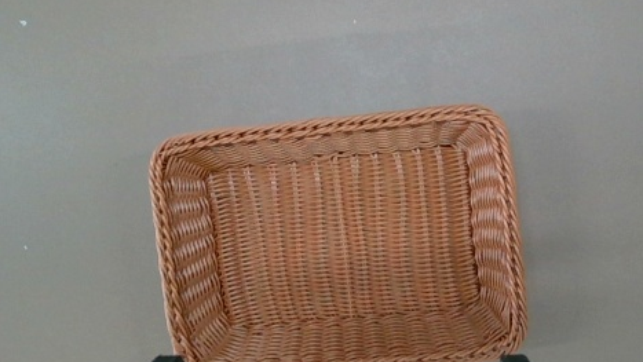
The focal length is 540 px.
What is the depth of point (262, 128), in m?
0.49
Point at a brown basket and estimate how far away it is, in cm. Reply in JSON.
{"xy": [332, 245], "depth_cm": 54.9}
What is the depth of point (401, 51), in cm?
54.4
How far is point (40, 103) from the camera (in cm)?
55.8
